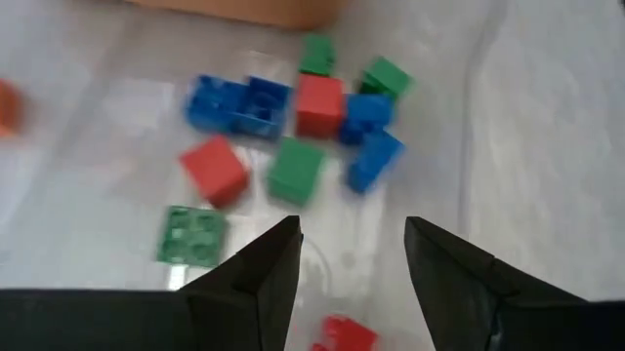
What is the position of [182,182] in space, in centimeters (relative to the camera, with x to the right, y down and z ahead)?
(-8.9, 0.3, 21.1)

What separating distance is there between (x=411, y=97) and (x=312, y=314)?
0.186 m

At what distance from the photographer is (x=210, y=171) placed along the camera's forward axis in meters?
0.187

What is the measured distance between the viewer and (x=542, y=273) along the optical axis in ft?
0.748

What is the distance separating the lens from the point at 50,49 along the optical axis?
0.754 feet

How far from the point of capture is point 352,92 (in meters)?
0.257

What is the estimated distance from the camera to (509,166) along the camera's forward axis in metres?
0.255

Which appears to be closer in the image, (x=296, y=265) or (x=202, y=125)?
(x=296, y=265)

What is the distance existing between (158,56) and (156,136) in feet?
0.226

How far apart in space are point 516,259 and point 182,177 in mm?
244

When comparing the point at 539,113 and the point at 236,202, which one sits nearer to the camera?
the point at 236,202

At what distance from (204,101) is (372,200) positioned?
0.440 feet

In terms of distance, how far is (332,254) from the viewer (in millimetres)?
210

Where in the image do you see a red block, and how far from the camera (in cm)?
(340,335), 17.4 cm

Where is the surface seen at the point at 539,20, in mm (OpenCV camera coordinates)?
(230, -162, 320)

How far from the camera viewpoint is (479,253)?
0.077m

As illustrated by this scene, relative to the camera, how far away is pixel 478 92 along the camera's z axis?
0.907 feet

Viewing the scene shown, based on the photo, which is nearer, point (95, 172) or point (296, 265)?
point (296, 265)
